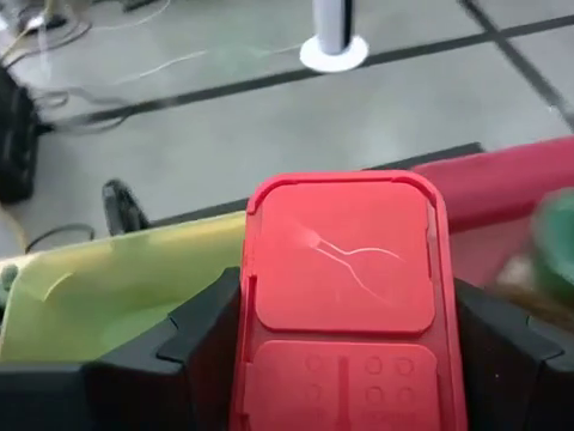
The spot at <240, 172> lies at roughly 1.42 m from the camera.
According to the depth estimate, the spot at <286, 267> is 0.09 m from the camera.
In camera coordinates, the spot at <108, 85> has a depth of 1.81 m.
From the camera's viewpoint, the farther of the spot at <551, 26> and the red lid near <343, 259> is the spot at <551, 26>.
